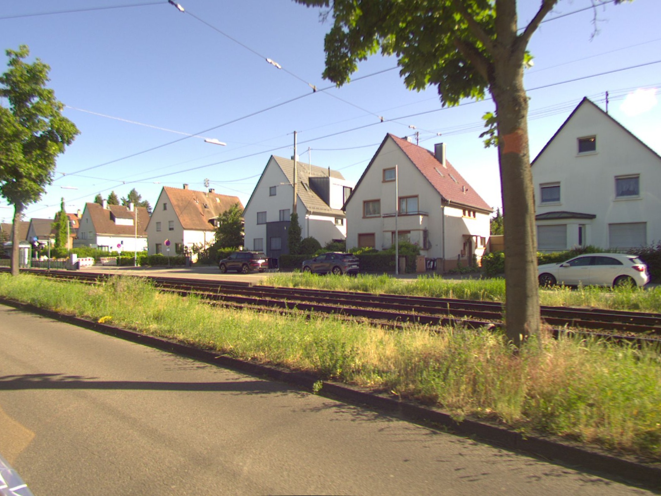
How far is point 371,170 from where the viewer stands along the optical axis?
35613 mm

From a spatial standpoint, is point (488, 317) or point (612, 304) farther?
point (612, 304)

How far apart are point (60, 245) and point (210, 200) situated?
27.8 metres

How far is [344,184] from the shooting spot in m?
45.5

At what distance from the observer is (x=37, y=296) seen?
10704 mm

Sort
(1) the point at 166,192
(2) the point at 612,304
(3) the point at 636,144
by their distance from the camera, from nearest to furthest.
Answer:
(2) the point at 612,304 → (3) the point at 636,144 → (1) the point at 166,192

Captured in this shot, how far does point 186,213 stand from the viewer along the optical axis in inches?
2253

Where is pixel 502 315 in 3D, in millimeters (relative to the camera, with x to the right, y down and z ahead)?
(3865, 1467, 9455)

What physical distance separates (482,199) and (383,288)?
28.2 m

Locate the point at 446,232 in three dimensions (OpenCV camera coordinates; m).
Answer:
(8.98, -1.13, 32.43)

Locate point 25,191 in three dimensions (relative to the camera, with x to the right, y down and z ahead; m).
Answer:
(-12.47, -2.22, 16.30)

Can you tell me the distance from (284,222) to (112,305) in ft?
101

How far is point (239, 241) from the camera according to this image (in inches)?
1942

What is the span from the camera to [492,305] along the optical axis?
37.1 ft

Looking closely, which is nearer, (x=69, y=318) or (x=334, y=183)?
(x=69, y=318)

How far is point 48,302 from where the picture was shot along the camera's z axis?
1043 cm

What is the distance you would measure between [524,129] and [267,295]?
433 inches

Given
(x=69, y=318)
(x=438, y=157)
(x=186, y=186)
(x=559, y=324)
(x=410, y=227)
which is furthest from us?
(x=186, y=186)

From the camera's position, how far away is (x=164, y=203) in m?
58.2

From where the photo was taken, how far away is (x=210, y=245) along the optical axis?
46.9m

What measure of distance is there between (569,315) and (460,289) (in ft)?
12.3

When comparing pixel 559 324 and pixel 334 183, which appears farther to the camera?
pixel 334 183

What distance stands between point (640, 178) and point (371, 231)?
18236 millimetres
